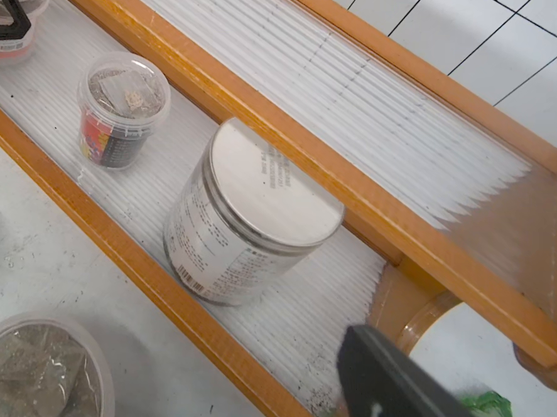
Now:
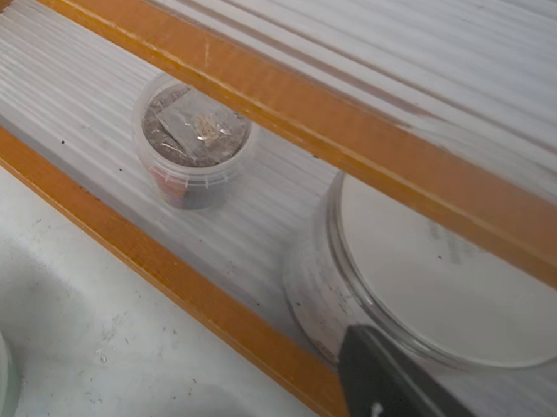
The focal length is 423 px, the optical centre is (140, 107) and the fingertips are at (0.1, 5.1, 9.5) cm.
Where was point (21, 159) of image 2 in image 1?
out of view
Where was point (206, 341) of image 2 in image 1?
[97, 265]
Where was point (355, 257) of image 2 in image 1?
[218, 182]
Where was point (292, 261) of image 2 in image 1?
[174, 212]
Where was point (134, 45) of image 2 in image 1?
[106, 3]
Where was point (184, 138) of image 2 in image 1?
[116, 100]
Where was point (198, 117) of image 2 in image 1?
[128, 91]
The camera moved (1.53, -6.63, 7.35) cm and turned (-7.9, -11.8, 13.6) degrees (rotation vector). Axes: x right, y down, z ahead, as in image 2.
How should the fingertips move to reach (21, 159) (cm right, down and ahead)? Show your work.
Same point in image 1: out of view, so can't triangulate
Depth by eye ~ 29.7 cm
Right of the camera ~ -8.3 cm
Down from the camera ~ 3.4 cm
Offset = (right, down, depth) - fingertips = (-8.3, 3.4, 29.7) - (0.1, 5.1, 9.5) = (-8.4, -1.7, 20.2) cm
Would closing now pinch that exact spot? no
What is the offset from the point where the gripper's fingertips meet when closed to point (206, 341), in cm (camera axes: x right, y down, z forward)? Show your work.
Same point in image 1: (97, 265)
Lens distortion: small
Without the rotation = (97, 265) rotated by (7.9, 11.8, -13.6) degrees = (214, 198)
Shift in y = 198 - 341 = -143 px
Pixels from centre = 198 - 107 = 91 px
Depth = (focal length * move down - pixels from centre * move ahead) / shift = (423 * (-6.63) - 91 * 7.35) / (-143) = (-2804.49 - 668.85) / (-143) = -3473.34 / (-143) = 24.3 cm
Right of the camera ~ 3.8 cm
Down from the camera ~ 12.5 cm
Offset = (right, down, depth) - fingertips = (3.8, 12.5, 24.3) - (0.1, 5.1, 9.5) = (3.7, 7.4, 14.8) cm
Would closing now pinch that exact spot? no
